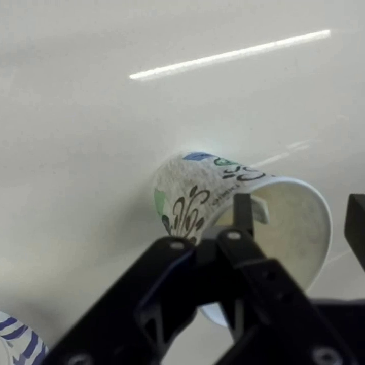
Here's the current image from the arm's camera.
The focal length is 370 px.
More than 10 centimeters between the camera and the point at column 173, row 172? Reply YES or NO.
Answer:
YES
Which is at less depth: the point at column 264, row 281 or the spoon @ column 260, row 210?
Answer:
point at column 264, row 281
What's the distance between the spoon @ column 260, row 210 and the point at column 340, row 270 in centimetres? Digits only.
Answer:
22.6
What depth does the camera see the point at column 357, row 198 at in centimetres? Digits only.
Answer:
15.0
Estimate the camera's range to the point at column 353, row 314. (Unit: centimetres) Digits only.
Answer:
8.7
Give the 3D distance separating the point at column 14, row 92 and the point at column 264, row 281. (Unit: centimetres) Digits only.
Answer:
19.7
